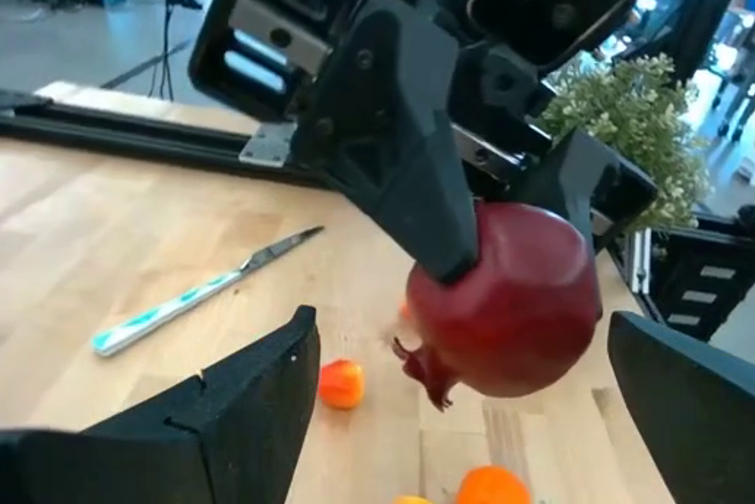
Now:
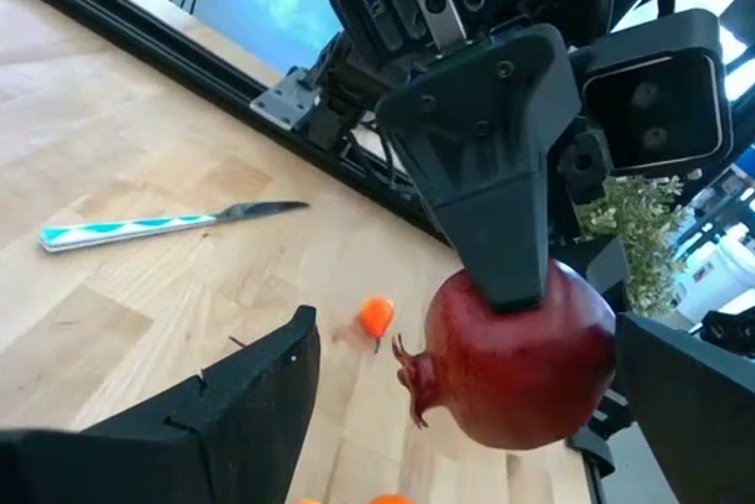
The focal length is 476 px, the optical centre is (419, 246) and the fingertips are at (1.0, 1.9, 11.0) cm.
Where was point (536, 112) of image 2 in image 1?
[409, 77]
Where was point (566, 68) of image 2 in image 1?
[423, 16]
